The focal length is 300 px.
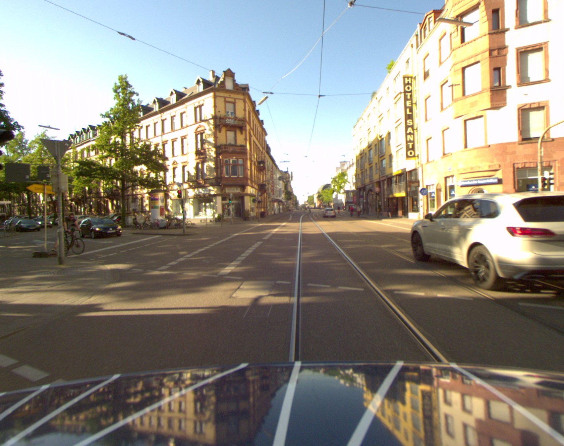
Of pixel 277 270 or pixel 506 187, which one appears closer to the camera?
pixel 277 270

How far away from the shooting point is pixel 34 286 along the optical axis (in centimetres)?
775

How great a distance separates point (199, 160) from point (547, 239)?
128ft

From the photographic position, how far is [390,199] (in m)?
37.5

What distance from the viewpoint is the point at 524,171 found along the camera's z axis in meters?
17.8

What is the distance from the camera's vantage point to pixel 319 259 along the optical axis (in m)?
9.78

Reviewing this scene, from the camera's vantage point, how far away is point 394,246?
11.9 m

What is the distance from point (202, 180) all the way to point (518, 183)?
32.7 meters

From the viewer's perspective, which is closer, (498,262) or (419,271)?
(498,262)

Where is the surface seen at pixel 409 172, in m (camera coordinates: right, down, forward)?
(13.23, -5.26, 30.35)

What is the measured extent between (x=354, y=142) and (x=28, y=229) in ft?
171

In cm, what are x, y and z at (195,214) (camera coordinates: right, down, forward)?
(-1134, -118, 4048)

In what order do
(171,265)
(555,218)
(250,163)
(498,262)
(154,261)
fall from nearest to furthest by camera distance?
1. (555,218)
2. (498,262)
3. (171,265)
4. (154,261)
5. (250,163)

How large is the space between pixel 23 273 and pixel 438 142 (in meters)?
25.8

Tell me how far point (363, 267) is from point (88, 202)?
68.0m

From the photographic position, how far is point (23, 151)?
61.0 m

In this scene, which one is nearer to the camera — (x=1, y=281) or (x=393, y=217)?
(x=1, y=281)

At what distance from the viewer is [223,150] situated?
36.4 m

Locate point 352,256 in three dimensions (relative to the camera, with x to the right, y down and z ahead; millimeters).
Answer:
(2368, 1101, 10026)

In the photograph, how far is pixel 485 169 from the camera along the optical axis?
61.2ft

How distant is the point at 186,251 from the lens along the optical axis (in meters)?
13.0

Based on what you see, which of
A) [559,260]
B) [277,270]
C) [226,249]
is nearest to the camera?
[559,260]

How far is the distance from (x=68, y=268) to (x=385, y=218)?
107 ft
